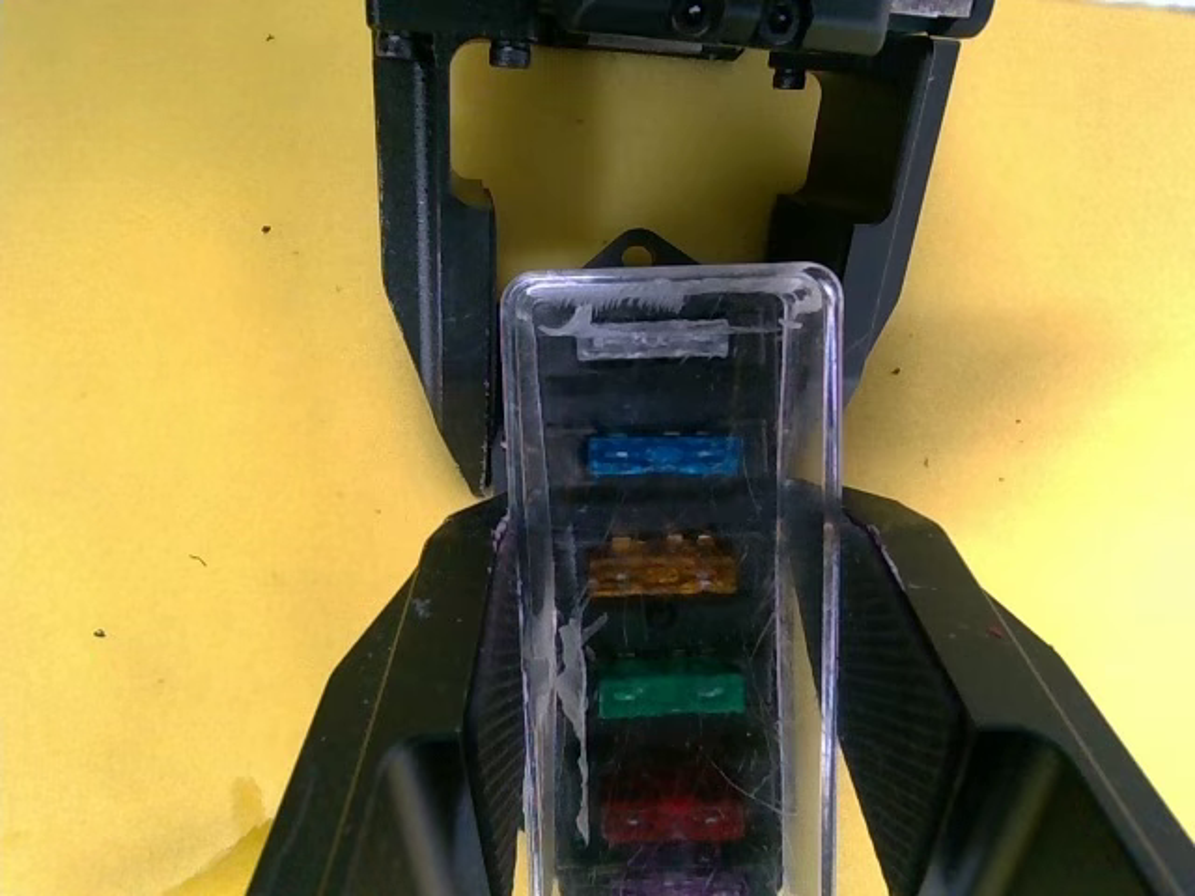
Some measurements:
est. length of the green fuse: 18 millimetres
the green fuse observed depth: 89 millimetres
